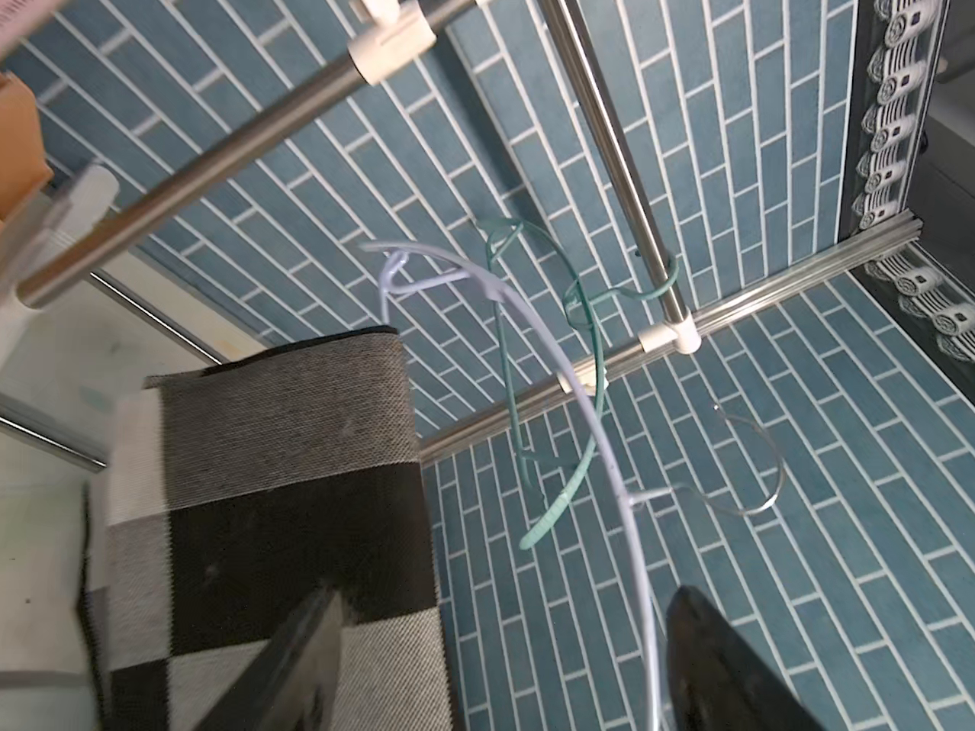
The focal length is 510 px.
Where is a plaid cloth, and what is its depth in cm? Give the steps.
Position in the image: (267, 474)
Edge pixels: (106, 567), (429, 525)
Size in the image = √((429 − 106)² + (567 − 525)²) = 326 px
Physical size ≈ 18.7 cm
Depth = focal length × physical size / size in the image = 510 × 18.7 / 326 = 29.3 cm
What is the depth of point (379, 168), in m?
0.595
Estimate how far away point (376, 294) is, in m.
0.742
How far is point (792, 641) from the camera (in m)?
0.633
